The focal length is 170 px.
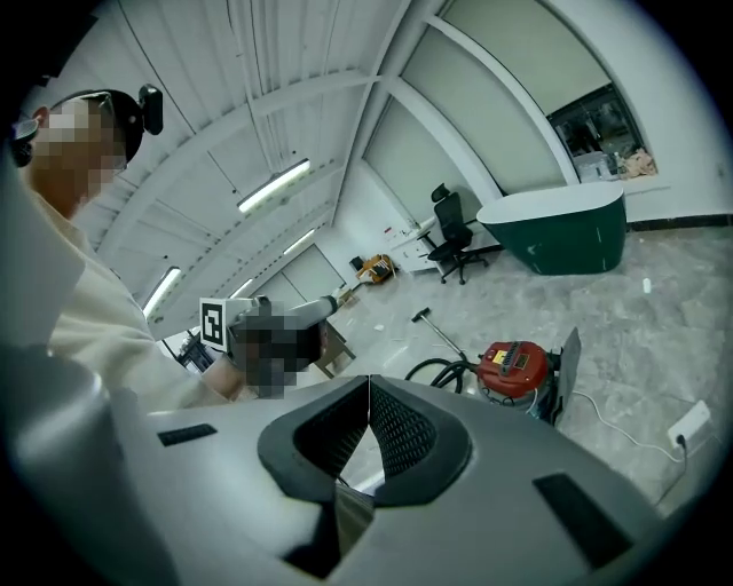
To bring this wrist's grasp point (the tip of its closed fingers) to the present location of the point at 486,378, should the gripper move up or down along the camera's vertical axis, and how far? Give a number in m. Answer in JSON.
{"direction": "down", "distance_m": 0.284}

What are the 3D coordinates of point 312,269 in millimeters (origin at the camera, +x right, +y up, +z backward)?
(-1843, 797, -5689)

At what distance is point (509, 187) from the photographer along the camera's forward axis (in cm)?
148.0

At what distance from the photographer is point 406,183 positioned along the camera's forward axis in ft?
8.825

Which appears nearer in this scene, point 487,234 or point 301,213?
point 487,234

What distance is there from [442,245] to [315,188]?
3.014 meters

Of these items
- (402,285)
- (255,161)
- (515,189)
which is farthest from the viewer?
(402,285)

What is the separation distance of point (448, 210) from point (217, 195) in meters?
3.077

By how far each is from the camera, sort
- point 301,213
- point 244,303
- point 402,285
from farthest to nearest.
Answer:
point 301,213 > point 402,285 > point 244,303

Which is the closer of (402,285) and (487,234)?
(487,234)

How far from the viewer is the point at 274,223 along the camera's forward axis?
3589 mm

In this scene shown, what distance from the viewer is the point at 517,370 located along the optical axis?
46.0cm

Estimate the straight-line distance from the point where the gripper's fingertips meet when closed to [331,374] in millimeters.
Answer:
2362

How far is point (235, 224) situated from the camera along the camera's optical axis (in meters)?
2.500

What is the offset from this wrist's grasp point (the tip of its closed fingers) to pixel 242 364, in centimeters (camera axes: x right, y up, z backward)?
(-15.8, -4.2, -8.5)

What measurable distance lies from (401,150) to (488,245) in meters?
1.935

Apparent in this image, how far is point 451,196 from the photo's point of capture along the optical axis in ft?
6.442

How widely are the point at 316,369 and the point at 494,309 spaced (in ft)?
8.426

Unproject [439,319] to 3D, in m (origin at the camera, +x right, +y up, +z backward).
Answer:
(0.774, -0.287, -1.763)

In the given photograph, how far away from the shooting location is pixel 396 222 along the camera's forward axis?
3.418m

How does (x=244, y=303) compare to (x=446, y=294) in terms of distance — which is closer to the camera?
(x=244, y=303)

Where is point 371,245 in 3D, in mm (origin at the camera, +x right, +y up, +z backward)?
(151, 1449, -5166)

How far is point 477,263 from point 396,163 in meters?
2.070

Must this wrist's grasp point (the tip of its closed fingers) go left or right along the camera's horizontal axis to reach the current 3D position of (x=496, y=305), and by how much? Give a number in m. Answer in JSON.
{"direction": "right", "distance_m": 1.155}

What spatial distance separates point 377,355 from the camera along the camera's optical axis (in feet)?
6.569

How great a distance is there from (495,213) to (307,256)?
5.386 meters

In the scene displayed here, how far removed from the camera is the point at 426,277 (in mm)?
2999
